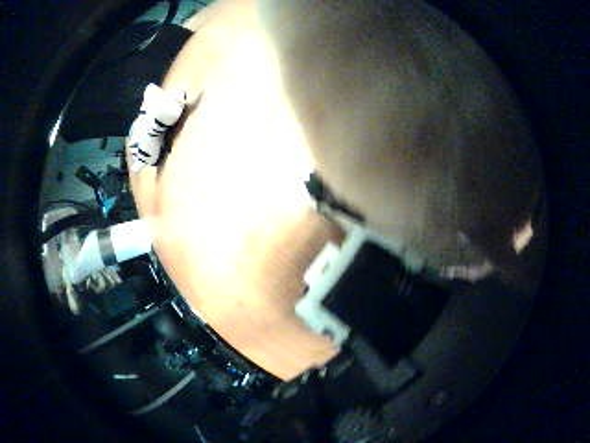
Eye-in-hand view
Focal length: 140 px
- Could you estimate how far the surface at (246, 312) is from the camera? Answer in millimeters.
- About 119 mm
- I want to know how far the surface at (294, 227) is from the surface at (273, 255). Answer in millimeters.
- About 25 mm
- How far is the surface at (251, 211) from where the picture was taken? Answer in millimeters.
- About 91 mm
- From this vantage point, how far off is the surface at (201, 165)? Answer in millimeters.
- About 102 mm
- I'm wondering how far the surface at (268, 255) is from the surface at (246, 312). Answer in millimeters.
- About 81 mm
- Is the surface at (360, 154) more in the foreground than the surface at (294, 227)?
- Yes
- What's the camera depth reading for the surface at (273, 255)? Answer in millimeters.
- About 91 mm
